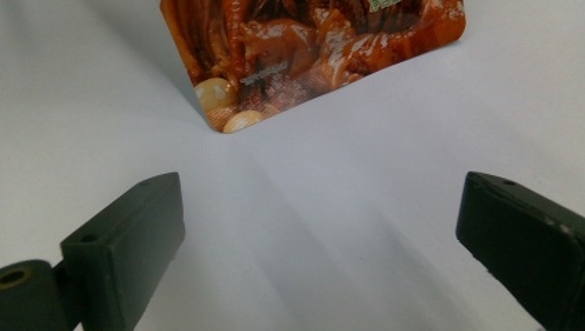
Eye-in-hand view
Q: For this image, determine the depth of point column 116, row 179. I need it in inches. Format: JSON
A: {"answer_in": 5.7}
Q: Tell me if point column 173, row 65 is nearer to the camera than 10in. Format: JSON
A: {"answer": true}
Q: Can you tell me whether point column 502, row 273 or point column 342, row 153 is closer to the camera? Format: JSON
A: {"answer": "point column 502, row 273"}
